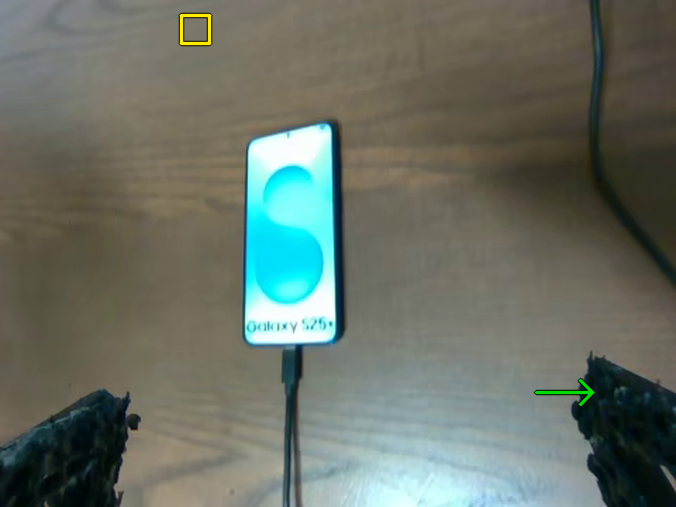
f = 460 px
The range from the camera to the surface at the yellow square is 41.5 centimetres.
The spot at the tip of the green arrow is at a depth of 8.8 centimetres.
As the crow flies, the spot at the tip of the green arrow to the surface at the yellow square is 43.9 centimetres.
